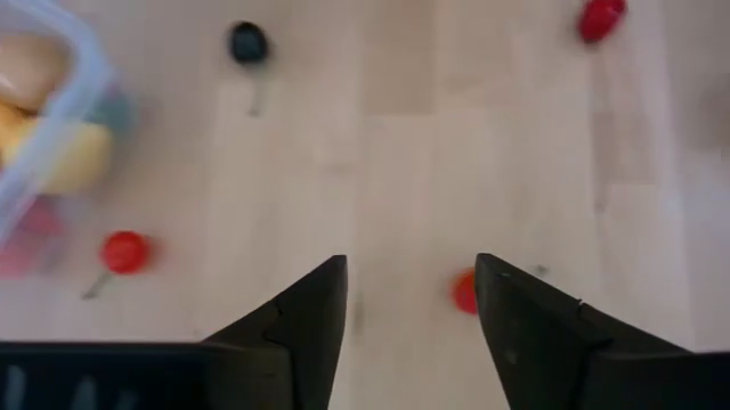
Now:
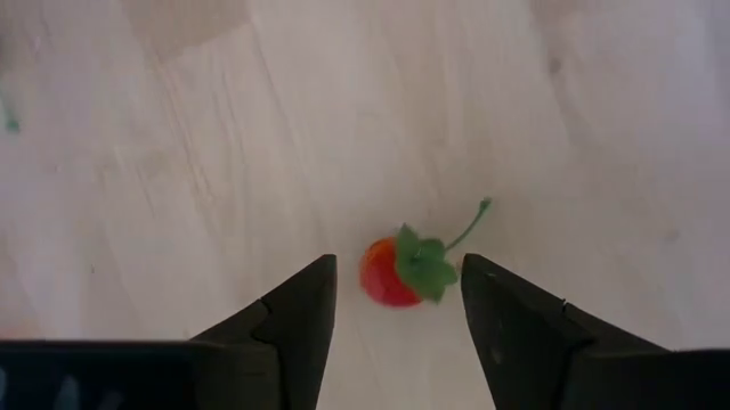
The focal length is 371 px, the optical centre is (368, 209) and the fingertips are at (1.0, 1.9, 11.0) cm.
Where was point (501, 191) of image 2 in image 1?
[554, 263]
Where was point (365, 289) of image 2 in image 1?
[454, 299]
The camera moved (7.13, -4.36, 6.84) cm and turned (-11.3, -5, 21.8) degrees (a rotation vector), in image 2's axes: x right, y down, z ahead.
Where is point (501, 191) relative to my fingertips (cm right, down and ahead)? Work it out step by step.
Same point in image 1: (554, 263)
Lens distortion: small
Without the rotation = (554, 263) rotated by (11.3, 5, -21.8) degrees = (591, 108)
Disparity in x = 591 - 501 = 90 px
Pixels from centre = 591 - 368 = 223 px
Depth = (focal length · move right - pixels from centre · move ahead) / disparity = (371 · 7.13 - 223 · 6.84) / 90 = (2645.23 - 1525.32) / 90 = 1119.91 / 90 = 12.4 cm
Right of the camera = (x - centre x) · depth / focal length = (501 - 368) · 12.4 / 371 = 4.4 cm
Down from the camera = (y - centre y) · depth / focal length = (191 - 209) · 12.4 / 371 = -0.6 cm
Offset = (right, down, depth) - fingertips = (4.4, -0.6, 12.4) - (1.0, 1.9, 11.0) = (3.4, -2.5, 1.4) cm
Would the fingertips close on that exact spot? no
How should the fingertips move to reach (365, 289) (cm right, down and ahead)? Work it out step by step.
Same point in image 1: (454, 299)
Lens distortion: small
Without the rotation = (454, 299) rotated by (11.3, 5, -21.8) degrees = (500, 183)
Disparity in x = 500 - 365 = 135 px
Pixels from centre = 500 - 368 = 132 px
Depth = (focal length · move right - pixels from centre · move ahead) / disparity = (371 · 7.13 - 132 · 6.84) / 135 = (2645.23 - 902.88) / 135 = 1742.35 / 135 = 12.9 cm
Right of the camera = (x - centre x) · depth / focal length = (365 - 368) · 12.9 / 371 = -0.1 cm
Down from the camera = (y - centre y) · depth / focal length = (289 - 209) · 12.9 / 371 = 2.8 cm
Offset = (right, down, depth) - fingertips = (-0.1, 2.8, 12.9) - (1.0, 1.9, 11.0) = (-1.1, 0.9, 1.9) cm
Would the fingertips close on that exact spot? no
